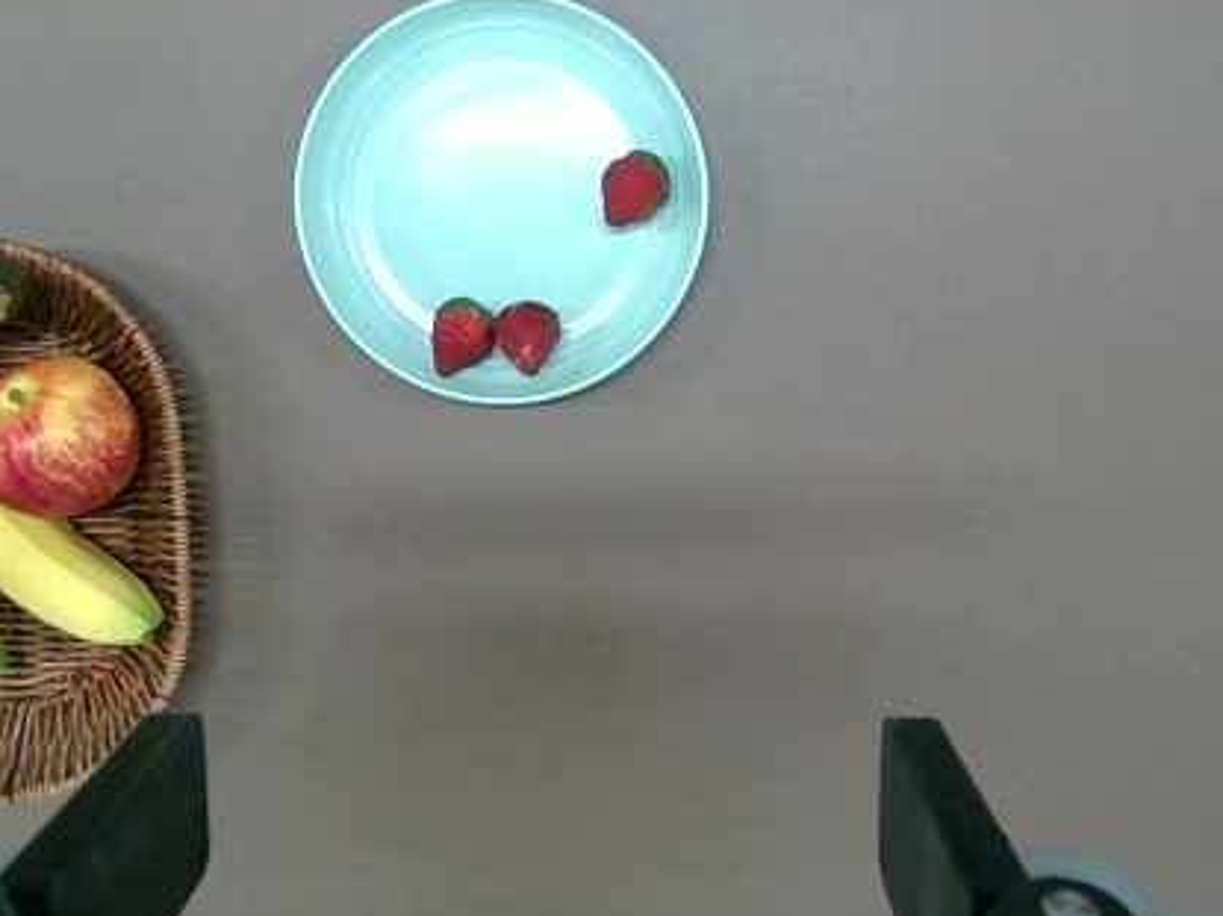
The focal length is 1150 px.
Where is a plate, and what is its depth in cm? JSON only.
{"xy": [464, 136], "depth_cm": 56.1}
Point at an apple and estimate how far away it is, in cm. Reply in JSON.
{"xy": [51, 437], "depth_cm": 51.0}
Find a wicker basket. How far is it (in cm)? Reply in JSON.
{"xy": [16, 737], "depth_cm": 57.1}
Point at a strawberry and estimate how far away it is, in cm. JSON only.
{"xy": [632, 178], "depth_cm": 53.4}
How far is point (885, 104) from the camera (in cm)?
56.2
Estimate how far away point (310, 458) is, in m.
0.577
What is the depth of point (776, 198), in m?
0.566
